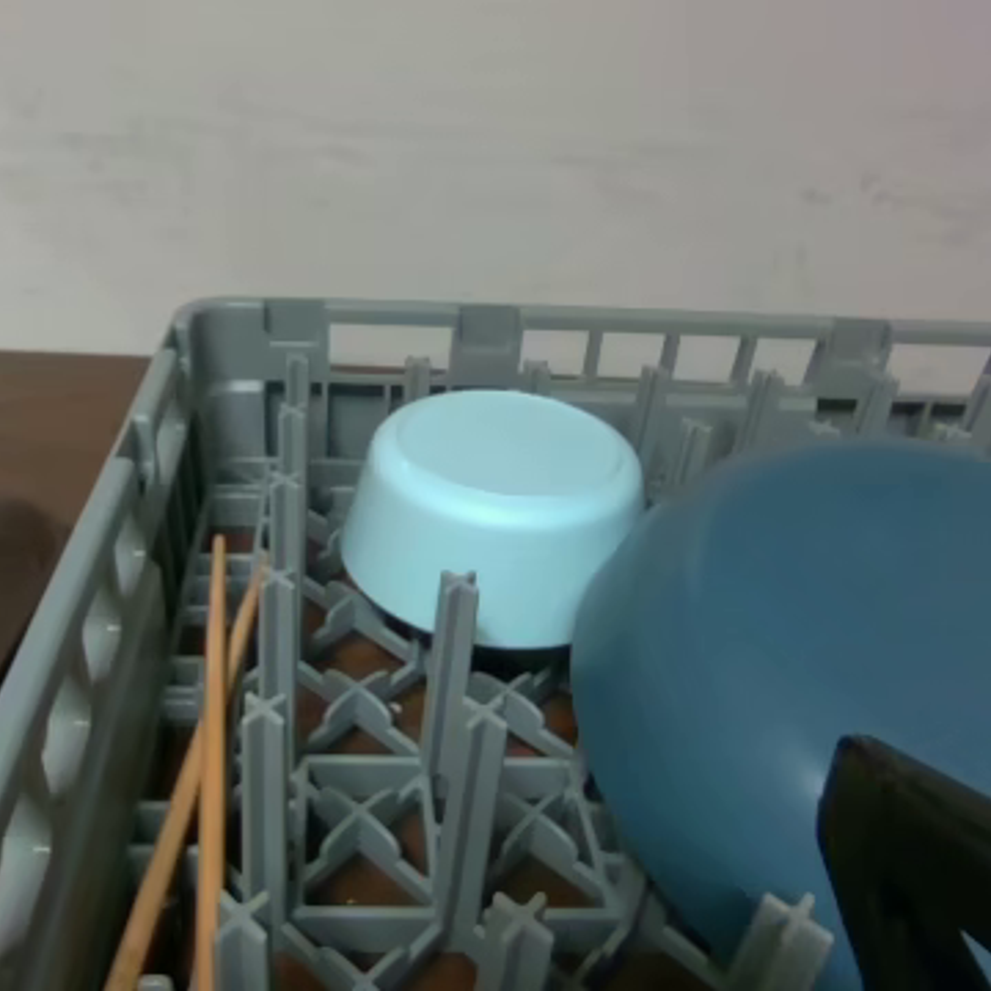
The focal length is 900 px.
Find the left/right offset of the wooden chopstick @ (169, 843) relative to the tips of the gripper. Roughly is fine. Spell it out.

Fifty-eight millimetres left.

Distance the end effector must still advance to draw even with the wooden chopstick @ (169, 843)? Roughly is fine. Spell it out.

One hundred twenty millimetres.

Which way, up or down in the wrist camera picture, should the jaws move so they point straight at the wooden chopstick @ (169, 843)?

Down.

